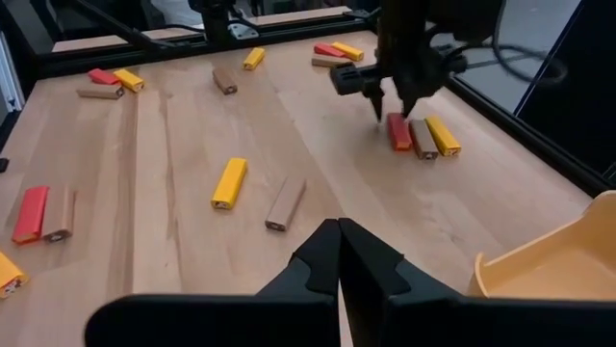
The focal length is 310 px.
After mirroring the image left-to-right, is the orange tray at (561, 268) on the left or right side? Answer: Left.
Turning the picture a quarter turn counterclockwise, is the yellow block at (229, 184) then above or below the red block at (26, 234)? Answer: Above.
To close the horizontal gap between the red block at (26, 234) and the gripper by moving only the red block at (26, 234), should it be shifted right or left? Answer: Right.
